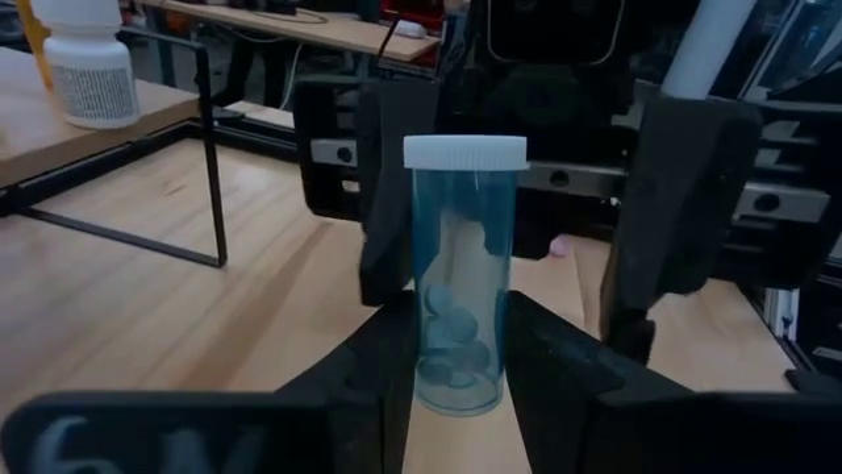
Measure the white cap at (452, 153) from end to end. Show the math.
True span ≈ 2.6 cm
Endpoints: (404, 153), (525, 153)
Span in the image = 525 - 404 = 121 px
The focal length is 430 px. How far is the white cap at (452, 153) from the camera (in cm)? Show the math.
Distance from the camera = focal length · true span / span in the image = 430 · 2.6 / 121 = 9.2 cm
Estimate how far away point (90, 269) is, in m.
0.346
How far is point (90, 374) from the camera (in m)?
0.266
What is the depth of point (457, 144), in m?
0.087
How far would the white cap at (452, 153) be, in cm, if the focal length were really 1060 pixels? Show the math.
Distance from the camera = focal length · true span / span in the image = 1060 · 2.6 / 121 = 22.8 cm
